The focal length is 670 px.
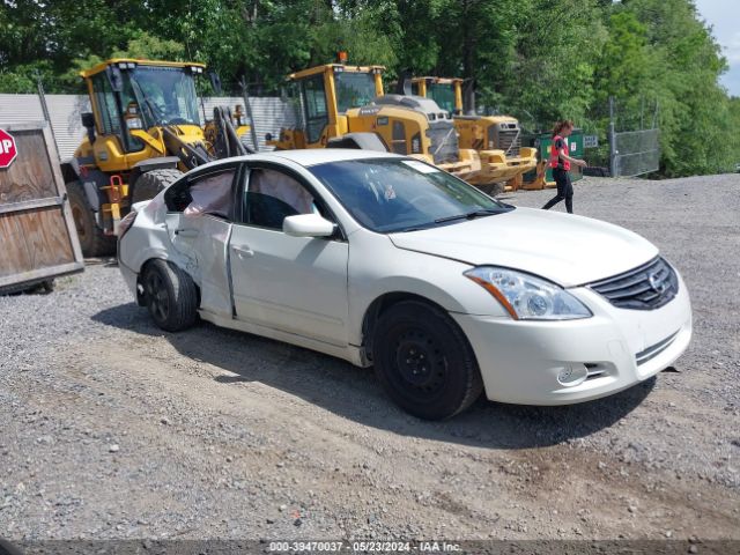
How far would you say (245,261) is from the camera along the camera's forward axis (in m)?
5.06

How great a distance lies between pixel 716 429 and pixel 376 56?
20148mm

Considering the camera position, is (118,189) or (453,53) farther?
(453,53)

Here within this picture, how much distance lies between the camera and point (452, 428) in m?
3.97

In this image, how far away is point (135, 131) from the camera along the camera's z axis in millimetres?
10719

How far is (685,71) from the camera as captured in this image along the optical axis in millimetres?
37781

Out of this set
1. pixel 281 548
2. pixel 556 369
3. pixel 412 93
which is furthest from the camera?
pixel 412 93

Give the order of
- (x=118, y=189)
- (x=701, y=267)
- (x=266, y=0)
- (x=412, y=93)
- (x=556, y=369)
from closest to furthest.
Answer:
(x=556, y=369)
(x=701, y=267)
(x=118, y=189)
(x=412, y=93)
(x=266, y=0)

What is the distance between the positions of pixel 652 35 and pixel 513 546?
140 feet

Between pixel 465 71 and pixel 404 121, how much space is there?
13152 mm

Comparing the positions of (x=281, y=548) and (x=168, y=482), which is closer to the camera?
(x=281, y=548)

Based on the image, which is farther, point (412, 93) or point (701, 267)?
point (412, 93)

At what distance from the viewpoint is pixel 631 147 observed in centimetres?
2569

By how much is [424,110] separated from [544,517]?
11.8 metres

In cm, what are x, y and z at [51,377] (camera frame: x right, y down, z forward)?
(-244, 77, 516)

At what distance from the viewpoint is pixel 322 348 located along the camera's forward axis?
467cm

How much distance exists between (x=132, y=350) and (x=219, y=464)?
2.29 meters

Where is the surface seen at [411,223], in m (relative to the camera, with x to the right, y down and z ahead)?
(0.27, -0.36, 4.49)

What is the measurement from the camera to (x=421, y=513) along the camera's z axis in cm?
320

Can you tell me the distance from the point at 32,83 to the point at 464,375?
770 inches

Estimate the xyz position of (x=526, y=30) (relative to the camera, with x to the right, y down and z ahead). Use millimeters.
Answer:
(5870, -9250, 25188)

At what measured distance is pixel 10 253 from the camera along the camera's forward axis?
8180 millimetres

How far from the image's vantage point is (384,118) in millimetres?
13539
